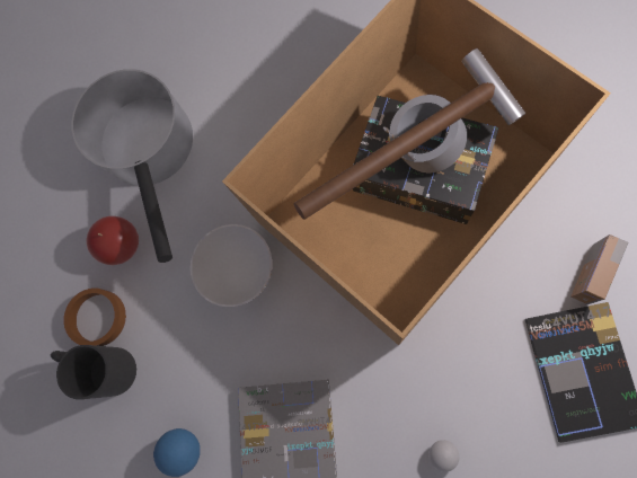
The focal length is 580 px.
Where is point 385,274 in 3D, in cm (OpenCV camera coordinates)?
(10.5, 5.6, 91.6)

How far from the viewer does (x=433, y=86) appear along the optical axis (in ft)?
3.198

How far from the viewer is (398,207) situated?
93.6 centimetres

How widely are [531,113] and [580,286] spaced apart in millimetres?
270

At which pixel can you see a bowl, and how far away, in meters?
[231, 265], 0.946 meters

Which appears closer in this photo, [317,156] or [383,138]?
[383,138]

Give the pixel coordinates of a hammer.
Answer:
(419,134)

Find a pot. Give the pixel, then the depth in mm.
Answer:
(133,132), 1019 mm

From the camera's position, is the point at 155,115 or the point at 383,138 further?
the point at 155,115

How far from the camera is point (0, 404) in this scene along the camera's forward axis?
3.100 feet

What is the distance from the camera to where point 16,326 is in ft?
3.183

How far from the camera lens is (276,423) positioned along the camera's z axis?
2.847 feet

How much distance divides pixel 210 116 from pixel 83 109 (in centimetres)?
20.3

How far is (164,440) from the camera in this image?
84.6 centimetres

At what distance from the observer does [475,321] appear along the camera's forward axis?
0.887m

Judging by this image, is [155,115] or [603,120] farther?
[155,115]

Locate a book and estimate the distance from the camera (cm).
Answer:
[584,372], 84.3 cm

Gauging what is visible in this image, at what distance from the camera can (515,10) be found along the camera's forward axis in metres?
0.991

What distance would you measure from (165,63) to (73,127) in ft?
0.697

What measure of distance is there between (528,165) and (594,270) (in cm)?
20.5

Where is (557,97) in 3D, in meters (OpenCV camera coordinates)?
(0.330, -0.195, 0.795)
